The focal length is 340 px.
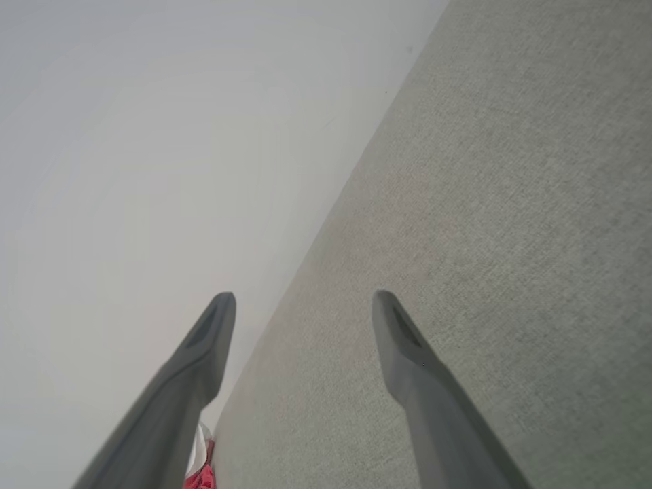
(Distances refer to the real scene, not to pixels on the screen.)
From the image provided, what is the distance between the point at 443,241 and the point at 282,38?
1.393 ft

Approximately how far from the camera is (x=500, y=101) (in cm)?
20.7

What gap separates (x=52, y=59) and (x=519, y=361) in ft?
2.015

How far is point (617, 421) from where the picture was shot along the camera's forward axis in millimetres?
119

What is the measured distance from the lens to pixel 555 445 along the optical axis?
5.21 inches

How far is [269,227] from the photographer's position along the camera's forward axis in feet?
2.068

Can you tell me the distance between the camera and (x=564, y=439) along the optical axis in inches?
5.13

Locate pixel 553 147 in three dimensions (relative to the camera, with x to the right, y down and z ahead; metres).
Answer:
(0.108, -0.046, 0.167)

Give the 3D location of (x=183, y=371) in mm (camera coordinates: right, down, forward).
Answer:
(-33, 29, 75)

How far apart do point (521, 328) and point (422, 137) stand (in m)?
0.171

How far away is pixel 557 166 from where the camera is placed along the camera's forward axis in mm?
163

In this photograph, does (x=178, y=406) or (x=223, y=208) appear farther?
(x=223, y=208)

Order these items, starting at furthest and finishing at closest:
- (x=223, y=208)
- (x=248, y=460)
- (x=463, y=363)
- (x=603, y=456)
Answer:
(x=223, y=208) > (x=248, y=460) > (x=463, y=363) > (x=603, y=456)

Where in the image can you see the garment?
(201,477)

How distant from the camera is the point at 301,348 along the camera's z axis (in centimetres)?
34.7

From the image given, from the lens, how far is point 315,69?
51.4 cm

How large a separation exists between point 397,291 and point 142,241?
516 mm

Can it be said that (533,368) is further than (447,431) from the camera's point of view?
Yes
